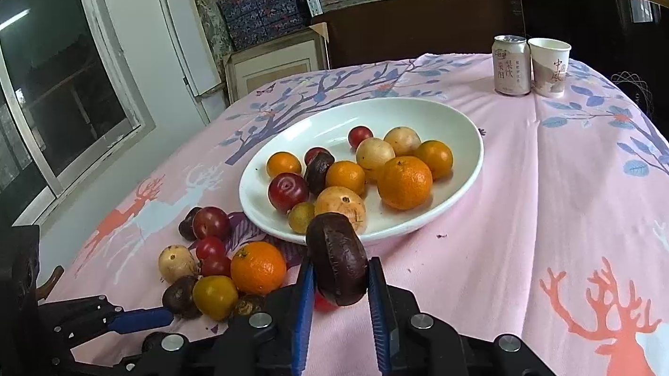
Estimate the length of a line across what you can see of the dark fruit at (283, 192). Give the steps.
Actual size ≈ 3.8 cm
Edges: (270, 202), (304, 179)
Size in pixels = √((304 - 270)² + (202 - 179)²) = 41 px
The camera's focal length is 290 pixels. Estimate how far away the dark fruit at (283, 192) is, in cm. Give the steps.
Distance = focal length · actual size / size in pixels = 290 · 3.8 / 41 = 26.9 cm
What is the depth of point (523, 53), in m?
0.34
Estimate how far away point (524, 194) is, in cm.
22.6
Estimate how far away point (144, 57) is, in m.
1.08
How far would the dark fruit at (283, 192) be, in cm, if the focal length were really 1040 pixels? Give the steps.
Distance = focal length · actual size / size in pixels = 1040 · 3.8 / 41 = 96.4 cm
